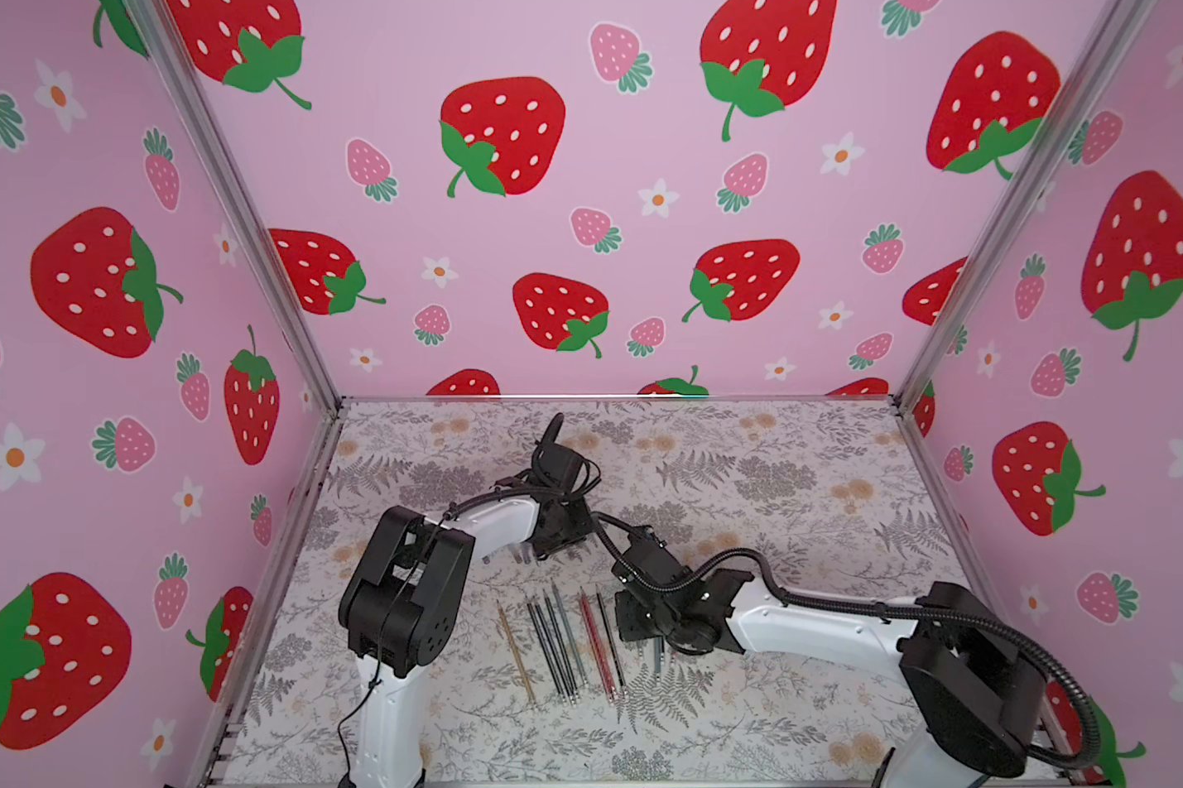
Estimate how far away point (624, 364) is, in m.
1.208
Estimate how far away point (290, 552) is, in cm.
105.7
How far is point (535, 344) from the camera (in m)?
1.174
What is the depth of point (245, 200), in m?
0.923
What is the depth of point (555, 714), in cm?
85.2
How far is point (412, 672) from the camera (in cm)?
56.5
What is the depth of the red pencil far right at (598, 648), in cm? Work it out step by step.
Physical size: about 17.6 cm
Edge pixels: (582, 592), (614, 705)
Size in the image = sqrt((614 - 582)^2 + (705 - 592)^2) = 117 px
Focal length: about 600 px
Distance from the camera = focal length * physical size / size in the image = 600 * 17.6 / 117 = 90.3 cm
